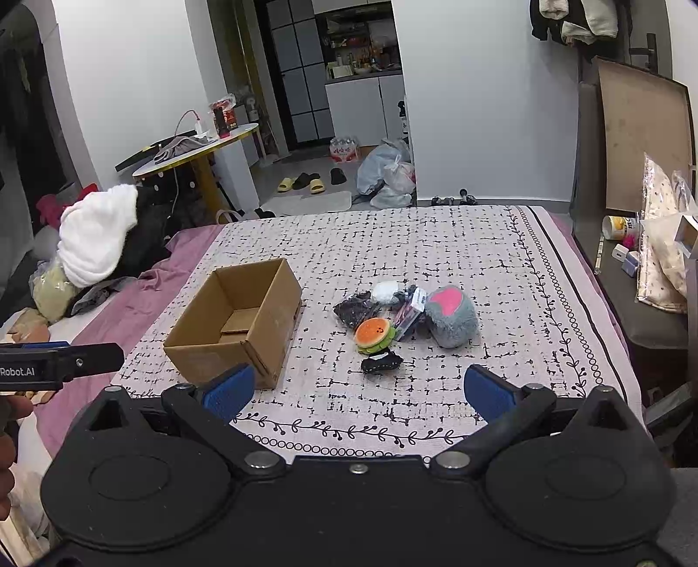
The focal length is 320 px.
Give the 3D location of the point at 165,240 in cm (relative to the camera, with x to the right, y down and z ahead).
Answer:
(-65.4, -15.9, 95.9)

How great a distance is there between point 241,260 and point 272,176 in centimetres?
222.6

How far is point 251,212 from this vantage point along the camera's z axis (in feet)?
4.785

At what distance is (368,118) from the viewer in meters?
2.540

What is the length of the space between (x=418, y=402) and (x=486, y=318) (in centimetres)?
18.5

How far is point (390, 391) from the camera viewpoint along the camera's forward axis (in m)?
0.402

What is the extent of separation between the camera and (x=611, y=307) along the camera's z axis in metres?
0.453

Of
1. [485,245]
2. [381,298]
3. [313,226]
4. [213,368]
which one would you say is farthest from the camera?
[313,226]

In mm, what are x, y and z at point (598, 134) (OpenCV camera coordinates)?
(591, -376, 573)

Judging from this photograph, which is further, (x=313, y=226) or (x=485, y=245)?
(x=313, y=226)

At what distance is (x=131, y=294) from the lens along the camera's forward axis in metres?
0.727

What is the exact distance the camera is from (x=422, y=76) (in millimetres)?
1293

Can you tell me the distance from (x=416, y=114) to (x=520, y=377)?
1.432m

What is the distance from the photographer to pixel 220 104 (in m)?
1.078

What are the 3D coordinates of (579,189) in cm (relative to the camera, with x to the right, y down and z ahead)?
(55.8, -24.7, 65.9)

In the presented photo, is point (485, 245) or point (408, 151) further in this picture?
point (408, 151)

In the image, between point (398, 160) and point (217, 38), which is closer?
point (398, 160)

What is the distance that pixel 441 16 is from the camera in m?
1.067

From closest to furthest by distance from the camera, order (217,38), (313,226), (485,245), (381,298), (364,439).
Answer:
(364,439) → (381,298) → (485,245) → (313,226) → (217,38)

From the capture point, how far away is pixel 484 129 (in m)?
1.394

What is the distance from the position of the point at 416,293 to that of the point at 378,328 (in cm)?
7.3

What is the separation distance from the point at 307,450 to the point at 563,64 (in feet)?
5.836

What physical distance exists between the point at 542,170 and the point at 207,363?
5.678 ft
